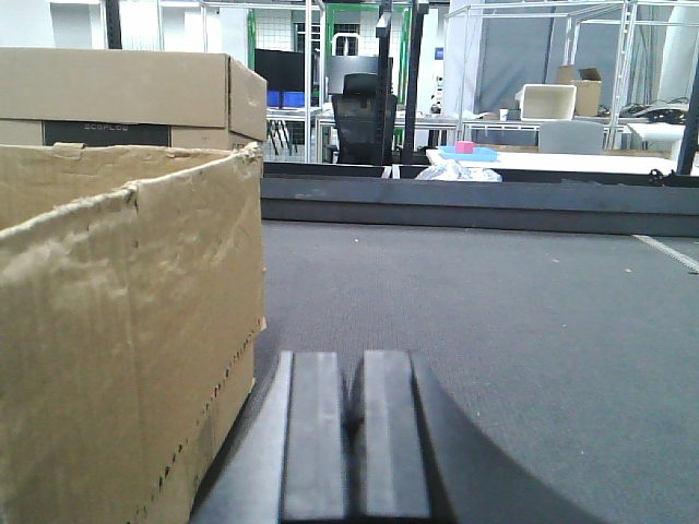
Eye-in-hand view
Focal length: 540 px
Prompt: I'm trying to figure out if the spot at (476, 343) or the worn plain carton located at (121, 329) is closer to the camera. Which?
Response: The worn plain carton located at (121, 329)

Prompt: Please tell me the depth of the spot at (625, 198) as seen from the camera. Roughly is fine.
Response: 985 millimeters

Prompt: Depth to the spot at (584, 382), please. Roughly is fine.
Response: 471 millimeters

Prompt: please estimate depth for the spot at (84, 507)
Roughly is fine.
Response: 177 millimeters

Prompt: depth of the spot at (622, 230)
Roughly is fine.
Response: 998 millimeters

